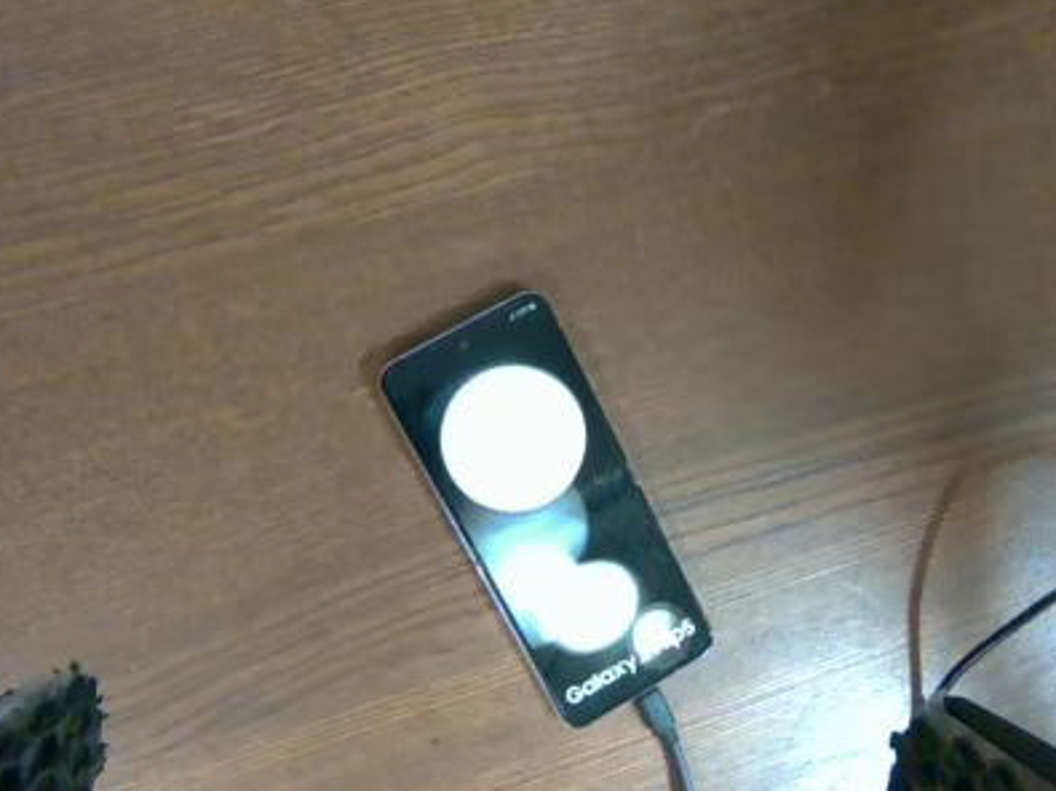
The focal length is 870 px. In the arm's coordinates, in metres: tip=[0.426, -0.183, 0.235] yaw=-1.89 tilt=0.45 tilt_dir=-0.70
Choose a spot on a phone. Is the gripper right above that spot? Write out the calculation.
Phone: at (490, 396)
Going straight down, the gripper lands at: (402, 489)
Offset right in the picture: about 0.032 m
Offset up in the picture: about 0.036 m
Picture right, in the arm's axes = (cos(yaw), sin(yaw)) = (cos(-1.89), sin(-1.89)) = (-0.314, -0.949)
Picture up, in the arm's axes = (-sin(yaw), cos(yaw)) = (0.949, -0.314)
Move = offset right * picture right + offset up * picture up = 0.032 * (-0.314, -0.949) + 0.036 * (0.949, -0.314) = (0.024, -0.042) m
Target = tip + move = (0.426, -0.183) + (0.024, -0.042) = (0.450, -0.225) m
Length of the move = sqrt(0.024^2 + (-0.042)^2) = 0.048 m
Lined up (within 0.02 m)? 0.048 >= 0.02, so no
